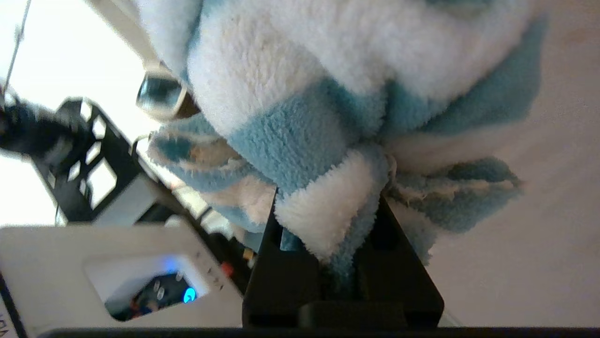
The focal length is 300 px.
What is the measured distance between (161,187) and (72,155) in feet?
0.498

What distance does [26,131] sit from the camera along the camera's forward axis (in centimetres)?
39.8

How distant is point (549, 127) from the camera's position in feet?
0.986

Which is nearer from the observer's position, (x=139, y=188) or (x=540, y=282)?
(x=540, y=282)

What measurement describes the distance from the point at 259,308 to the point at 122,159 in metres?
0.483

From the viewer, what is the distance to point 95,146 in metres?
0.480

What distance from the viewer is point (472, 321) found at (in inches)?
11.34

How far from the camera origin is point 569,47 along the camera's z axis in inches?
12.01

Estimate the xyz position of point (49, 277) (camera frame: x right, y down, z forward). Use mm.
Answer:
(-195, 83, 232)

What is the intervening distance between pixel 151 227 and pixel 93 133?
0.231 m

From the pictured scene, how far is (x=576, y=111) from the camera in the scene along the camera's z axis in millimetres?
298

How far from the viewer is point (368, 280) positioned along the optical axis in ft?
0.241

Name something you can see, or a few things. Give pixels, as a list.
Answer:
- cloth [327, 117]

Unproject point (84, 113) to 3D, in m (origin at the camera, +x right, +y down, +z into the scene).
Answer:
(-0.354, -0.093, 0.490)

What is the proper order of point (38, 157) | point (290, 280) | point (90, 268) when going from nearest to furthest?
1. point (290, 280)
2. point (90, 268)
3. point (38, 157)

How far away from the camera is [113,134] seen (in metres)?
0.479

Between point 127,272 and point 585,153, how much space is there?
1.527 ft

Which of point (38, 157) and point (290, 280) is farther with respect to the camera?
point (38, 157)
